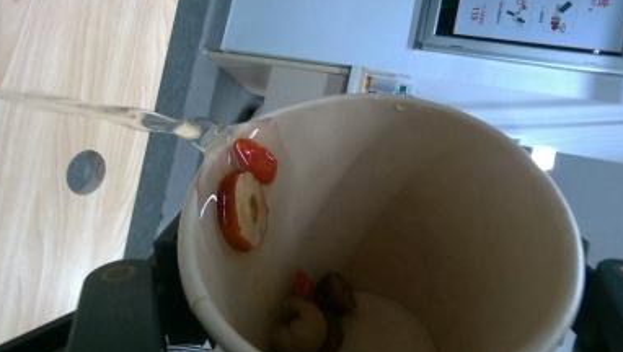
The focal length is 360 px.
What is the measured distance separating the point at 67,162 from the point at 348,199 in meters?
0.349

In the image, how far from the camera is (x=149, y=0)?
1.397ft

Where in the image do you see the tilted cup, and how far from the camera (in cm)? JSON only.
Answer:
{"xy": [385, 227], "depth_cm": 13.8}

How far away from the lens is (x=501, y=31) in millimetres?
1308

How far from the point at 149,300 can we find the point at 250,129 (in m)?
0.049

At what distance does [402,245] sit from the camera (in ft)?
0.451

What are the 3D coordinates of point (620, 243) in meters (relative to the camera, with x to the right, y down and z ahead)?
(1.693, 0.371, 1.874)

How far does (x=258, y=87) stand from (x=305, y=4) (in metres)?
0.579

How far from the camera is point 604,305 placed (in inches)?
2.32

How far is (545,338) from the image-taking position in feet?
0.183

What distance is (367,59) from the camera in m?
1.436

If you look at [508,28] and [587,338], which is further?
[508,28]

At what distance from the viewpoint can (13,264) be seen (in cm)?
33.1

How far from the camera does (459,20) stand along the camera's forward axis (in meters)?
1.343

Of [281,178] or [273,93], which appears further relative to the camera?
[273,93]

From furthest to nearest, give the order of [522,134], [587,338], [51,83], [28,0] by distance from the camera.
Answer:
1. [522,134]
2. [51,83]
3. [28,0]
4. [587,338]

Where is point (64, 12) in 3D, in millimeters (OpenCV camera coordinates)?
(-227, -150, 330)

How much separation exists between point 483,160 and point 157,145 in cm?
146.6
